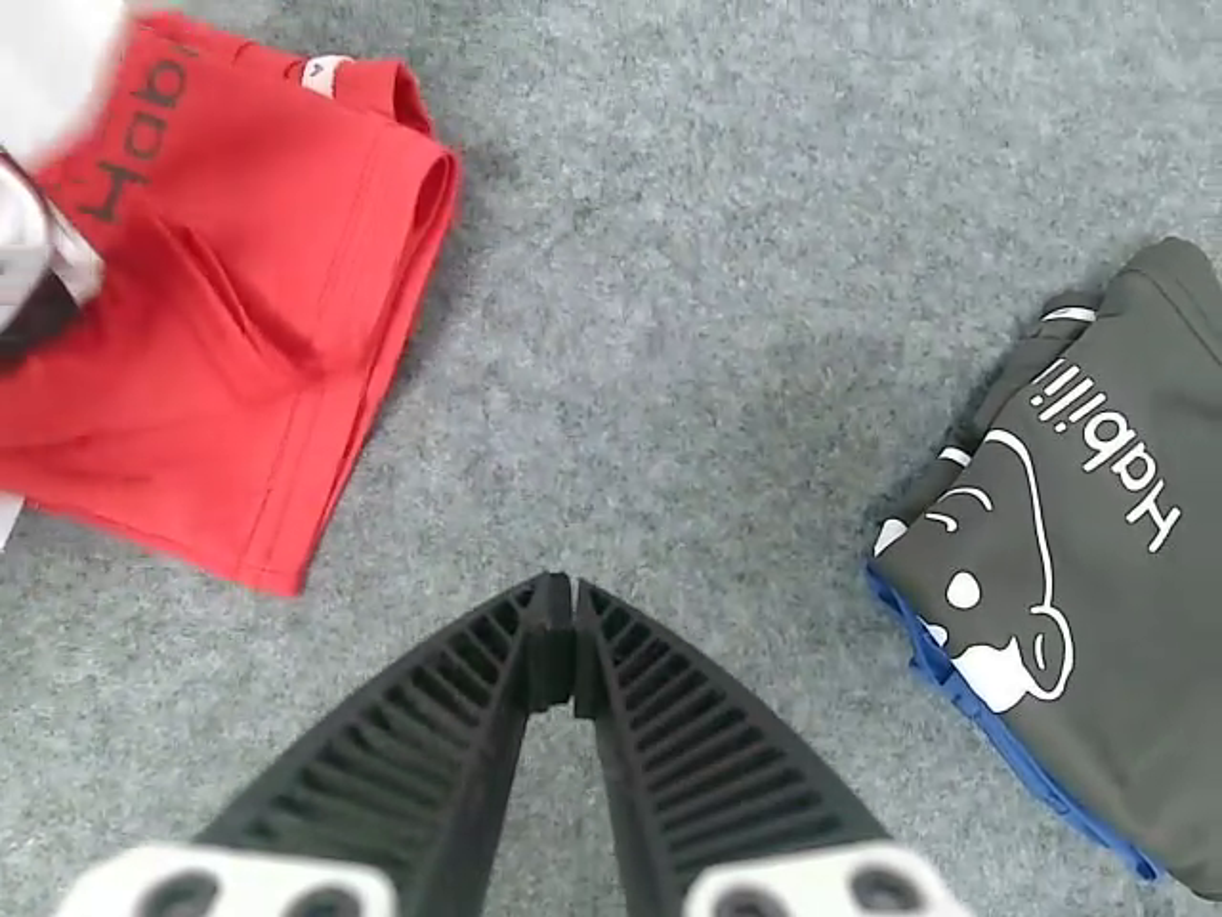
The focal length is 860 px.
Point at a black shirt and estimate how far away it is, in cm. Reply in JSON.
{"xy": [1089, 554], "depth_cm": 27.6}
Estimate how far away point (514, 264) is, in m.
0.286
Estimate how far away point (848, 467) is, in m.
0.302
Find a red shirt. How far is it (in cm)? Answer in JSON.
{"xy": [212, 365], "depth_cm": 24.4}
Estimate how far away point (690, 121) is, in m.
0.302
